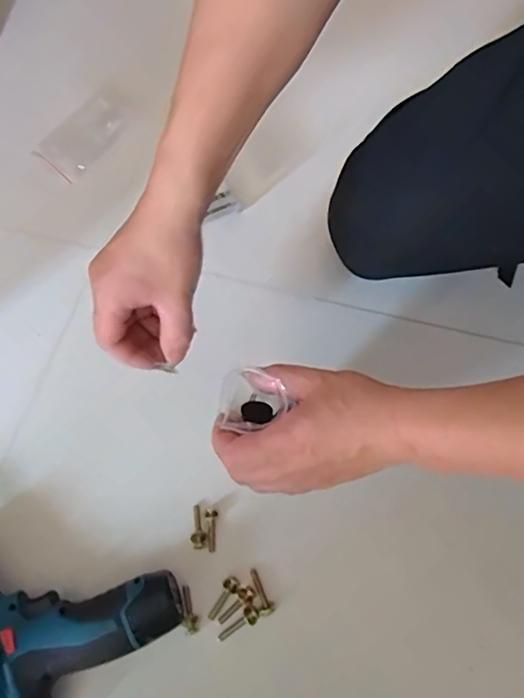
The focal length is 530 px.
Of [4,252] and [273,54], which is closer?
[273,54]

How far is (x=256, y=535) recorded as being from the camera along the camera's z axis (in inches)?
18.32

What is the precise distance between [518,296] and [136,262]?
1.272 feet

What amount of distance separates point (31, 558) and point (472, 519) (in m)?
0.383

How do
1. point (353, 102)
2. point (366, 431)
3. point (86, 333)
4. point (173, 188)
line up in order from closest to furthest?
point (366, 431) < point (173, 188) < point (86, 333) < point (353, 102)

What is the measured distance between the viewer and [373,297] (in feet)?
1.839

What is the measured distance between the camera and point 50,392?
0.533 metres

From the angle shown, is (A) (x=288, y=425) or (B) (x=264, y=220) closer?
(A) (x=288, y=425)

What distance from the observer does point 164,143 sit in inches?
14.55

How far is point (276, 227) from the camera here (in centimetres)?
59.8

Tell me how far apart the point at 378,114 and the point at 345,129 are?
0.304 feet

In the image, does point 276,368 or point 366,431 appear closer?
point 366,431

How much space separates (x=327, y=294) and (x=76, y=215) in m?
0.310

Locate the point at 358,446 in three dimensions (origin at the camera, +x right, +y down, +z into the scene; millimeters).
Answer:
(62, 63, 342)

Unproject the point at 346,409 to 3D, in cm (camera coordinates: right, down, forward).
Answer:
(5.5, 3.9, 34.4)

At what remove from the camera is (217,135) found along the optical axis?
37.0cm

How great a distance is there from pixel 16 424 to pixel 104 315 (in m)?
0.199

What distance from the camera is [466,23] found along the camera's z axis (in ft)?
2.315

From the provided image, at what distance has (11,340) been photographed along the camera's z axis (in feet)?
1.772

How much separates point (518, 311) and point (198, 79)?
38.0 centimetres

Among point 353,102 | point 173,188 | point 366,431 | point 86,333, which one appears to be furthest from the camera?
point 353,102

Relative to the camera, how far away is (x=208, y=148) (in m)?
0.371

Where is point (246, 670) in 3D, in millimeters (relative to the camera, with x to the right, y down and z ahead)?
(-13, 265, 435)
